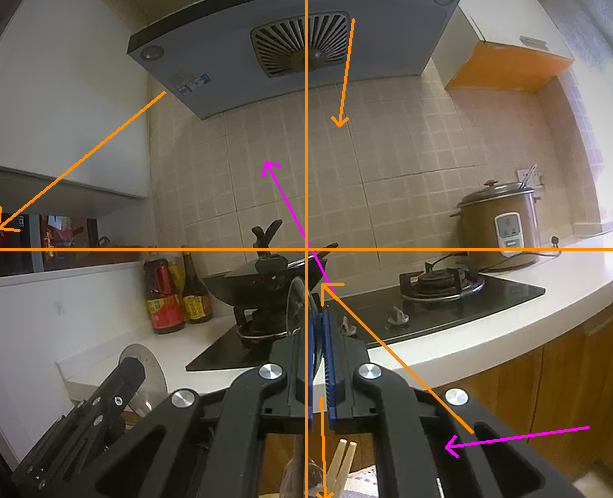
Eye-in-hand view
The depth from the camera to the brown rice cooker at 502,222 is sixty-four centimetres.
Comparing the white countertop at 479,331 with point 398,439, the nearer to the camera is point 398,439.
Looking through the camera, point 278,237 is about ninety-six centimetres away.
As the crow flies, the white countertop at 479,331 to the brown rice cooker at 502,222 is forty-four centimetres.
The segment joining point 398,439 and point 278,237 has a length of ninety-two centimetres.
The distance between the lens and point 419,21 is fifty-eight centimetres.
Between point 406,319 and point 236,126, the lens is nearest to point 406,319.
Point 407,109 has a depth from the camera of ninety-one centimetres.
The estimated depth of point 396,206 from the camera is ninety-two centimetres.
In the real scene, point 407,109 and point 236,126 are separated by sixty-five centimetres, point to point.
